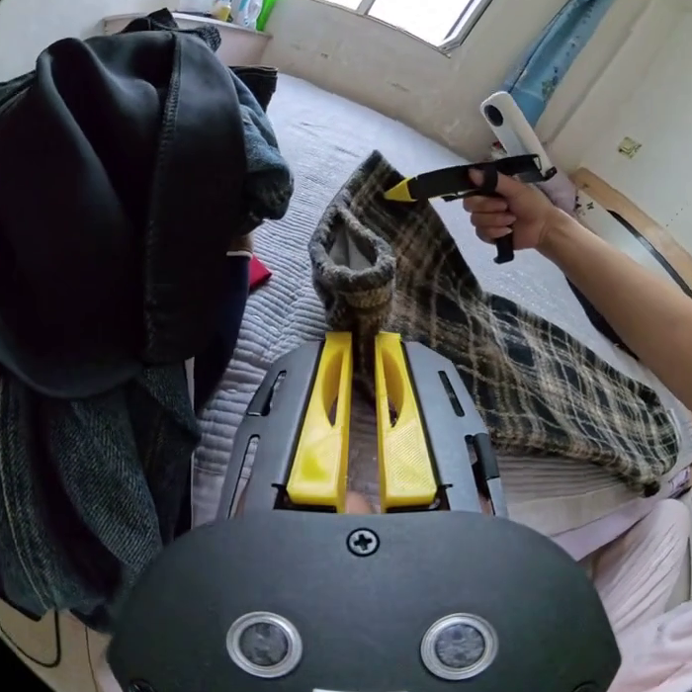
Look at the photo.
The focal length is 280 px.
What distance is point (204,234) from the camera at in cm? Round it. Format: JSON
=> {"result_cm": 12}
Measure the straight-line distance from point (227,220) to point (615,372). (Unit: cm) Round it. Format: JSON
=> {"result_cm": 85}
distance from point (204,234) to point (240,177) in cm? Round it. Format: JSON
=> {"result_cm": 4}
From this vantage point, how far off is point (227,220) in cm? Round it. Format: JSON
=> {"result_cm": 13}
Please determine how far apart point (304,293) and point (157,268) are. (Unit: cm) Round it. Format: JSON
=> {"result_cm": 21}
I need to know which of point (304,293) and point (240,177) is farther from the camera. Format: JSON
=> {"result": "point (304,293)"}
